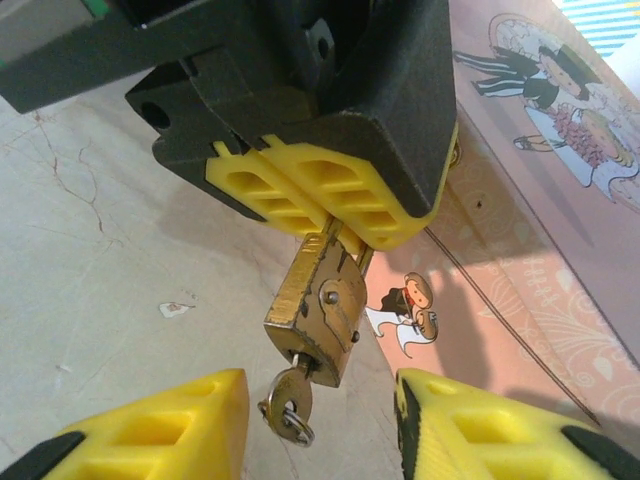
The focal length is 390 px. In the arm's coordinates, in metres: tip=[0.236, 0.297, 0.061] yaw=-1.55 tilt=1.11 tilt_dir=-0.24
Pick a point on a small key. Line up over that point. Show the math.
Small key: at (291, 393)
Spot straight below the gripper: (321, 389)
Offset right in the picture ≈ -0.009 m
Offset up in the picture ≈ -0.002 m
Picture right, in the arm's axes = (cos(yaw), sin(yaw)) = (cos(-1.55), sin(-1.55)) = (0.021, -1.000)
Picture up, in the arm's axes = (-sin(yaw), cos(yaw)) = (1.000, 0.021)
Move = offset right · picture right + offset up · picture up = -0.009 · (0.021, -1.000) + (-0.002) · (1.000, 0.021) = (-0.002, 0.009) m
New position = tip + move = (0.236, 0.297) + (-0.002, 0.009) = (0.234, 0.306) m
Length of the move = √((-0.002)² + 0.009²) = 0.009 m
Lined up before the move (within 0.02 m)? 0.009 < 0.02, so yes
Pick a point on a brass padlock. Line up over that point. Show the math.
Brass padlock: at (320, 312)
Spot straight below the gripper: (321, 389)
Offset right in the picture ≈ -0.007 m
Offset up in the picture ≈ 0.015 m
Picture right, in the arm's axes = (cos(yaw), sin(yaw)) = (cos(-1.55), sin(-1.55)) = (0.021, -1.000)
Picture up, in the arm's axes = (-sin(yaw), cos(yaw)) = (1.000, 0.021)
Move = offset right · picture right + offset up · picture up = -0.007 · (0.021, -1.000) + 0.015 · (1.000, 0.021) = (0.015, 0.007) m
New position = tip + move = (0.236, 0.297) + (0.015, 0.007) = (0.251, 0.304) m
Length of the move = √(0.015² + 0.007²) = 0.017 m
Lined up before the move (within 0.02 m)? 0.017 < 0.02, so yes
